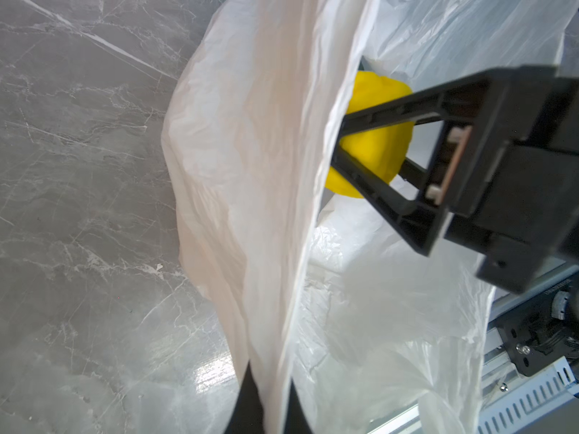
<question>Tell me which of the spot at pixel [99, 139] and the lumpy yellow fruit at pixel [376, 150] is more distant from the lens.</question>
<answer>spot at pixel [99, 139]</answer>
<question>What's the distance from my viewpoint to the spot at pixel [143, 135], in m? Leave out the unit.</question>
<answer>0.267</answer>
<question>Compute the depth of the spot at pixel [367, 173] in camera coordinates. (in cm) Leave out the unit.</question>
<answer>14.3</answer>
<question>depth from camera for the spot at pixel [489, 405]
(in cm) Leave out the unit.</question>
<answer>32.2</answer>
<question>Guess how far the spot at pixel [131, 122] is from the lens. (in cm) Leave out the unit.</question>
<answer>26.6</answer>
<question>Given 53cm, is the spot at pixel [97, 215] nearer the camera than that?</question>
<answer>yes</answer>
